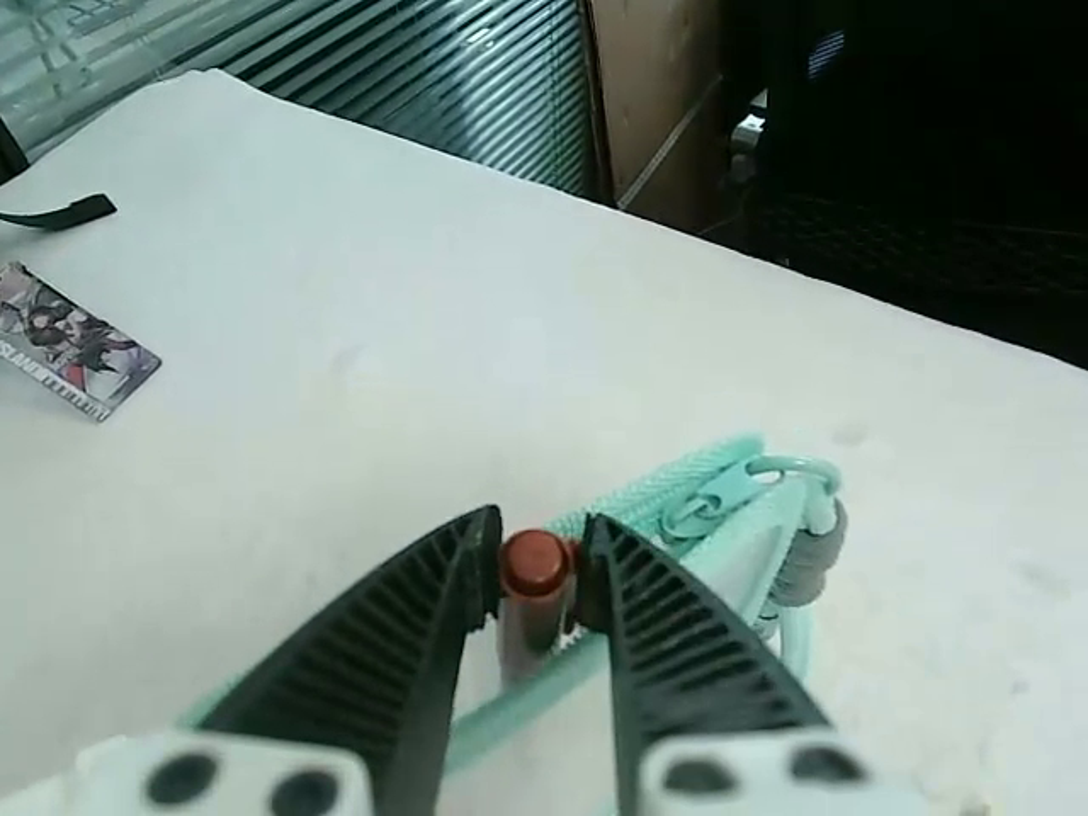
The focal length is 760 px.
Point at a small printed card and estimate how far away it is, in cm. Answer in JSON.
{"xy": [68, 352], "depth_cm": 44.1}
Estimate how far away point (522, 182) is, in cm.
58.7
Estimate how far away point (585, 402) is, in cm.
44.8
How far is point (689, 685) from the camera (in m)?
0.091
